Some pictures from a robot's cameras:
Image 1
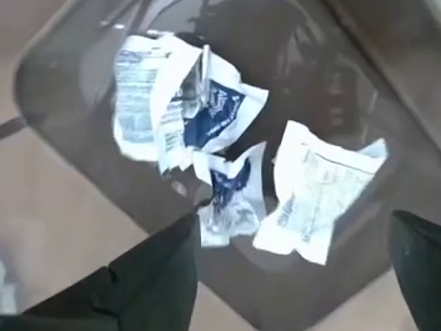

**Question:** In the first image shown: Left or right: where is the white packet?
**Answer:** right

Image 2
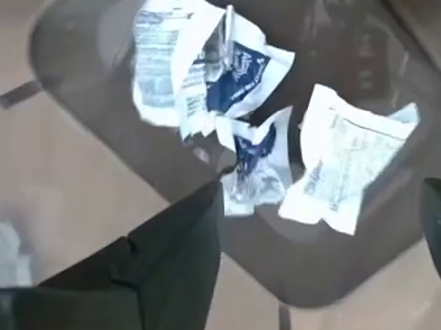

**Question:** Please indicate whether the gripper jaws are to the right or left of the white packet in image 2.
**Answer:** left

